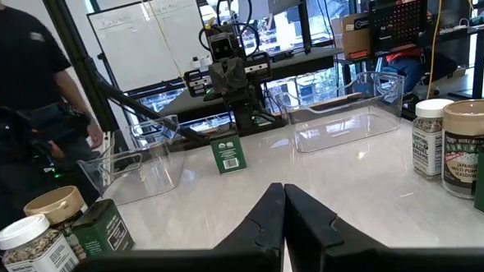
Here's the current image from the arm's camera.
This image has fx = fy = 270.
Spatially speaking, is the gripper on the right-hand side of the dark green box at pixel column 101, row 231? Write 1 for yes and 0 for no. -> 1
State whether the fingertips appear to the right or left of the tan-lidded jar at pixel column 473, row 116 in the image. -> left
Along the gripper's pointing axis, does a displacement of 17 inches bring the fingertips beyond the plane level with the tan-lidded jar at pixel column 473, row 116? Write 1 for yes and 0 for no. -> 1
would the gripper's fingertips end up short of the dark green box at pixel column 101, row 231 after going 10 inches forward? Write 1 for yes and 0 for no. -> 0
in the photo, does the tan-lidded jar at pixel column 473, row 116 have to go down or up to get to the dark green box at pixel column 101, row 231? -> down
